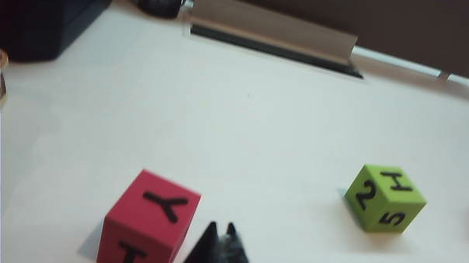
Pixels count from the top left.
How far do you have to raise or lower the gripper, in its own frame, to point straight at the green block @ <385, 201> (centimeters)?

down by 18.3 centimeters

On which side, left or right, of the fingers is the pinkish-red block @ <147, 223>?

left

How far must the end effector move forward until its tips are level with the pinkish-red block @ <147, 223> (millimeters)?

99 millimeters

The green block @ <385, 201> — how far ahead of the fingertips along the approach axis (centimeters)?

19.3 centimeters

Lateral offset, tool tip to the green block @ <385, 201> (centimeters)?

right by 13.7 centimeters

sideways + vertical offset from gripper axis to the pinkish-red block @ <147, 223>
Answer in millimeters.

left by 63 millimeters and down by 109 millimeters

